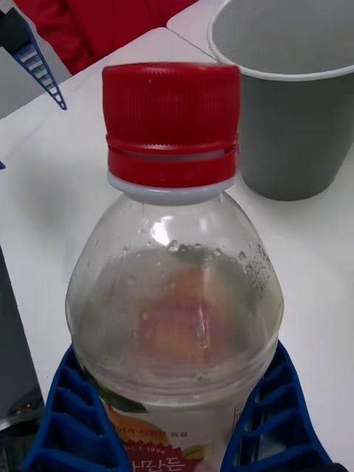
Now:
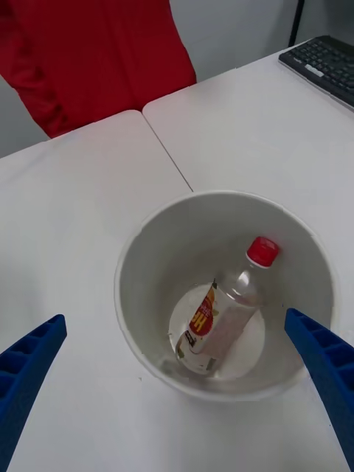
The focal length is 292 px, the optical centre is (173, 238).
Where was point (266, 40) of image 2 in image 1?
out of view
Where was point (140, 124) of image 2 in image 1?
[167, 35]
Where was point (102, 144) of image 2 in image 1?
[136, 59]
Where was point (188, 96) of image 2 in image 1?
[206, 2]
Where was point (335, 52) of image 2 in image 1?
out of view
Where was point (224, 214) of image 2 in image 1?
out of view
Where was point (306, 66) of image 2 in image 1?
out of view
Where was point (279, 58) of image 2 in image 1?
out of view
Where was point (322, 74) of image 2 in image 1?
out of view
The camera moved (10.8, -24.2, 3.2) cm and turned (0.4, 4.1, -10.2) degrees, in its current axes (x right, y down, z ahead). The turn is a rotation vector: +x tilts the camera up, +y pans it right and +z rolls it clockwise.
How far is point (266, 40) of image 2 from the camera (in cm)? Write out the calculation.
In image 1: out of view, so can't triangulate
Estimated depth ≈ 163.9 cm
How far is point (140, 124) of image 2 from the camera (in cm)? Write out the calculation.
In image 1: (167, 35)
Lens distortion: too large to triangulate
Estimated depth ≈ 73.0 cm
